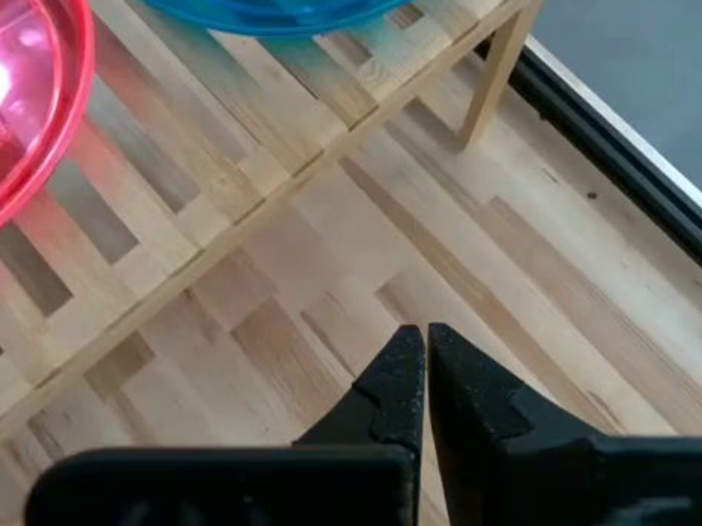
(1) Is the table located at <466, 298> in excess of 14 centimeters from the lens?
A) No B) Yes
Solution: B
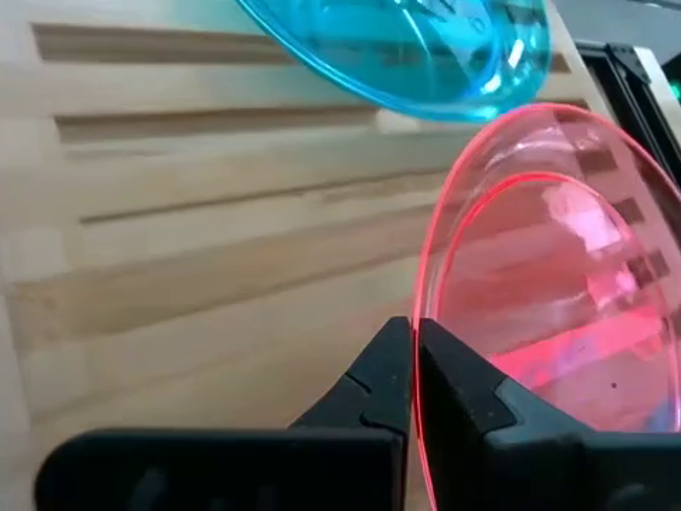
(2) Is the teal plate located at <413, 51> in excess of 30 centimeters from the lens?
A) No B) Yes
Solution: A
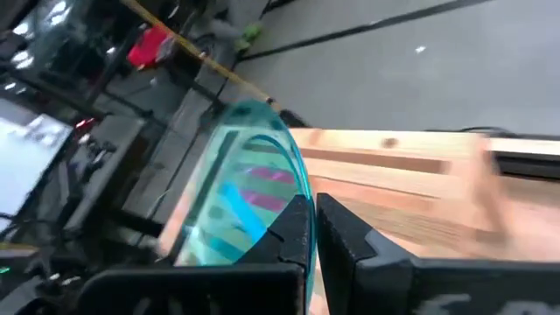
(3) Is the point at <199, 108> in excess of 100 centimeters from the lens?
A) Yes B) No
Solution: A
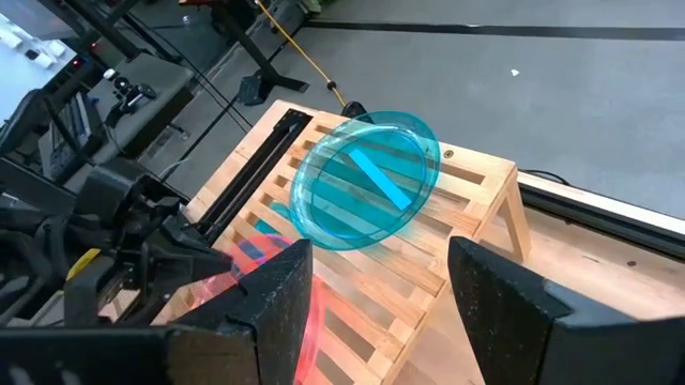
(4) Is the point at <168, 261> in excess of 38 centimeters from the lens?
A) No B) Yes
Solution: A
